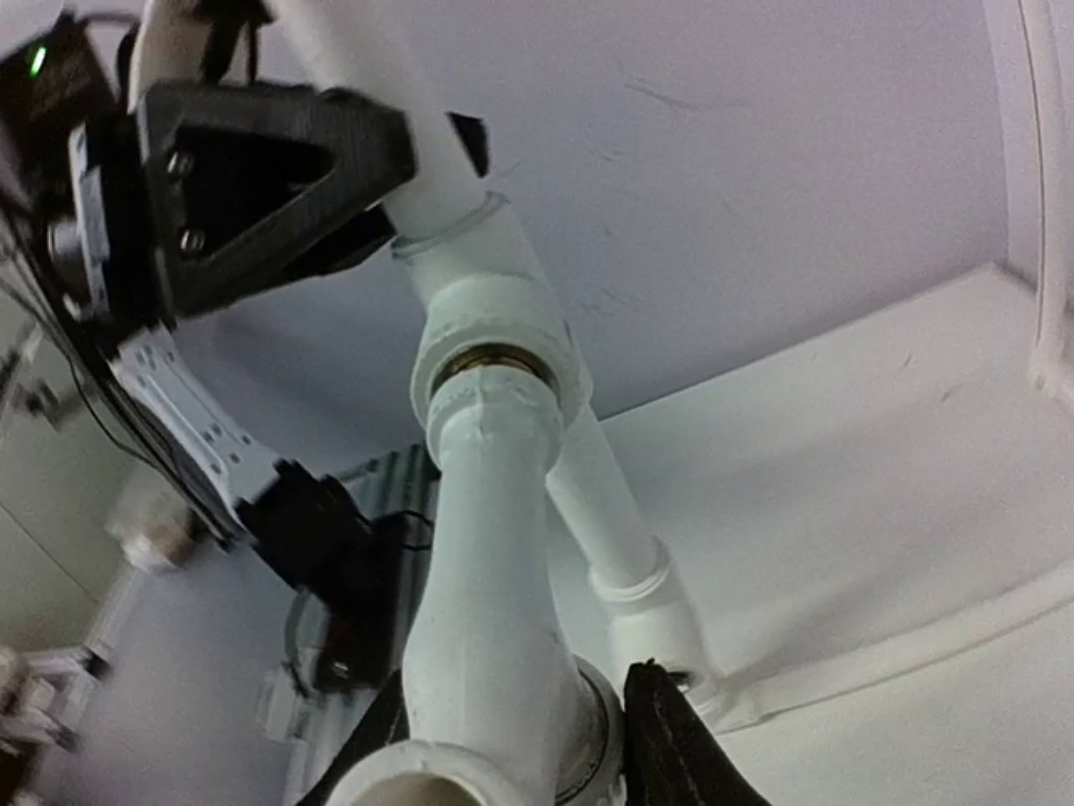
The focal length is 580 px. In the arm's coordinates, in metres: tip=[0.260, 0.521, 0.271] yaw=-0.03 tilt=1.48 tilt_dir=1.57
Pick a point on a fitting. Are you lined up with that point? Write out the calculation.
Fitting: pixel (490, 318)
Where the gripper would land, going straight down: (537, 693)
Gap right in the image: about 0.006 m (measured parallel to the ground, though from here the point appears left of the landing spot)
Gap up in the image: about 0.060 m
Image right, in the arm's axes = (cos(yaw), sin(yaw)) = (cos(-0.03), sin(-0.03)) = (1.000, -0.030)
Image up, in the arm's axes = (-sin(yaw), cos(yaw)) = (0.030, 1.000)
Move = gap right * image right + gap up * image up = 0.006 * (1.000, -0.030) + 0.060 * (0.030, 1.000) = (0.008, 0.060) m
New position = tip + move = (0.260, 0.521) + (0.008, 0.060) = (0.268, 0.581) m
Length of the move = sqrt(0.008^2 + 0.060^2) = 0.061 m
Lined up (within 0.02 m)? 0.061 >= 0.02, so no
